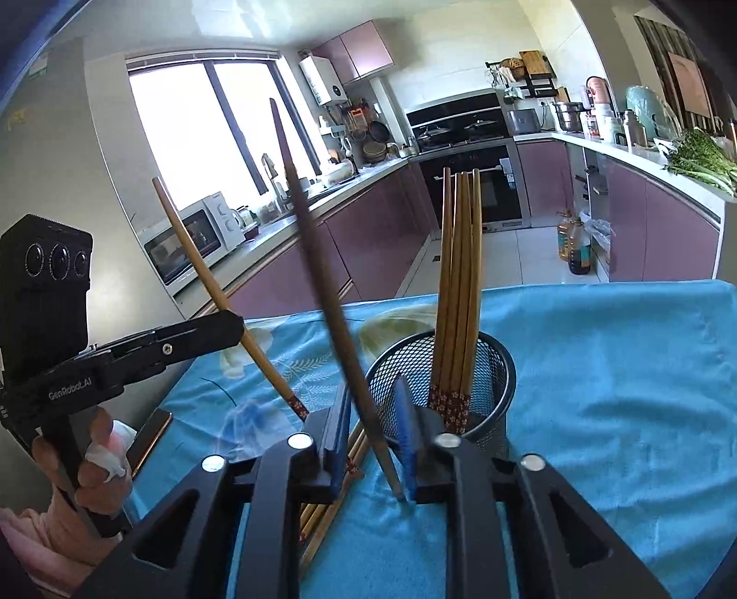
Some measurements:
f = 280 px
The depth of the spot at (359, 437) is 23 cm.
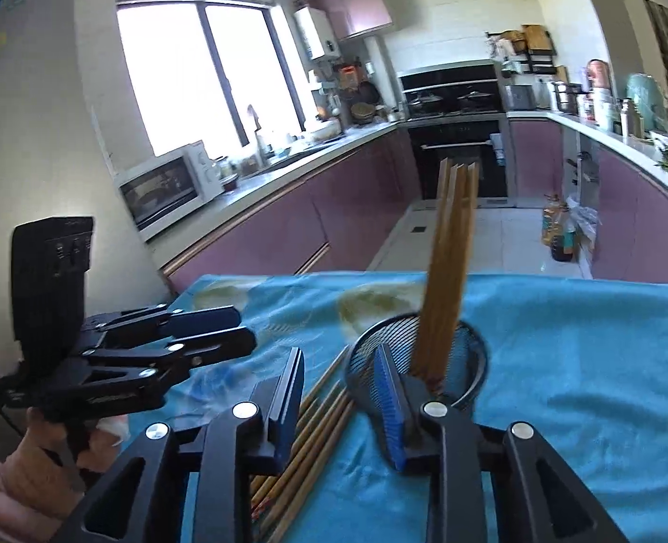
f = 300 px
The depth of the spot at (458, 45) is 184 cm.
